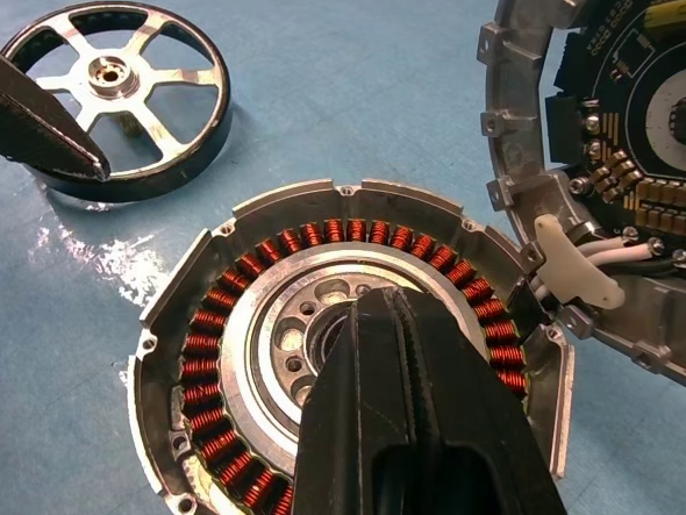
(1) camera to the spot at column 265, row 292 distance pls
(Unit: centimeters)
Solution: Looks like 11.7 centimeters.
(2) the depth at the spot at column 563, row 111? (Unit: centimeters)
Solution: Maybe 9.5 centimeters.
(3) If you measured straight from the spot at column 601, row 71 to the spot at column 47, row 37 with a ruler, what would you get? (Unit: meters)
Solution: Around 0.203 meters, point to point.
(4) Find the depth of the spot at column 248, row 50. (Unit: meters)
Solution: The spot at column 248, row 50 sits about 0.230 meters away.
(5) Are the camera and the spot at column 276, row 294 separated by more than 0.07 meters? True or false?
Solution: True.
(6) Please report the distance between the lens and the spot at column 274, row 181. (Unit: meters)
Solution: 0.180 meters.
